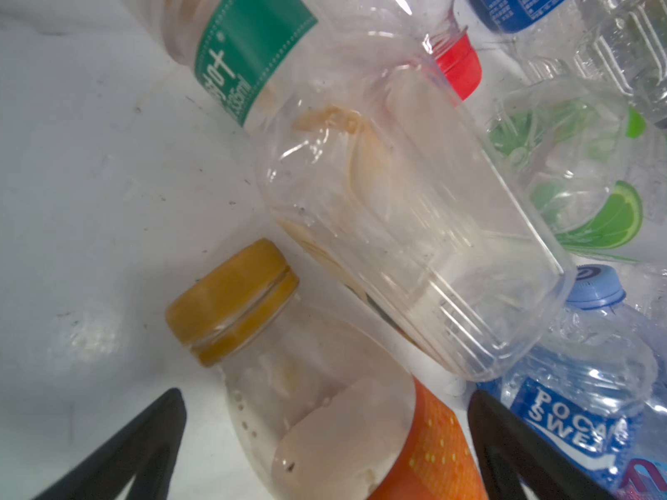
Query: How far back from the lens is the teal-label bottle at x=248, y=65? No need to be exact.
Result: 73 mm.
Query: The blue-label bottle at x=568, y=428 relative to the end effector axis, up/down, as seen from the wrist camera? No need to be exact.
Result: Down: 28 mm.
Query: How far do I shift left or right to line up with the teal-label bottle at x=248, y=65? No need to be exact.
Result: Left: 20 mm.
Query: For the teal-label bottle at x=248, y=65, give the up-or-down offset from the gripper's boresight in the wrist image. No need to be exact.
Result: Up: 94 mm.
Query: Need the left-right offset of the blue-label bottle at x=568, y=428 wrt the fingertips. No need to be exact.
Result: Right: 101 mm.
Query: How far ahead of the fingertips is the blue-label bottle at x=568, y=428, measured along the gripper's pointing direction? No need to be exact.
Result: 10 mm.
